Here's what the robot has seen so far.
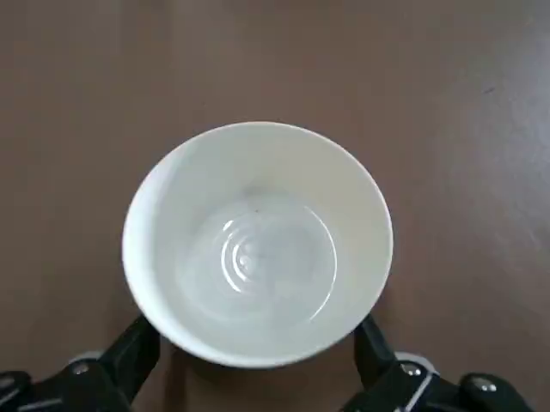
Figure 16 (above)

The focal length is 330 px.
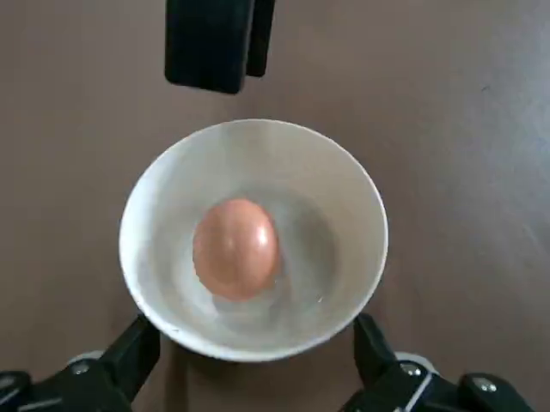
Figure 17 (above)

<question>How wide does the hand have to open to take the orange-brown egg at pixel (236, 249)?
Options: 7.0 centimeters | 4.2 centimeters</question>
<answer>4.2 centimeters</answer>
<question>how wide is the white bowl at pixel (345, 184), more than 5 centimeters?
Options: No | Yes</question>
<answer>Yes</answer>
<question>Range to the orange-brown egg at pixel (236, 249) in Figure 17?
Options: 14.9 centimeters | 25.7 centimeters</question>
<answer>14.9 centimeters</answer>
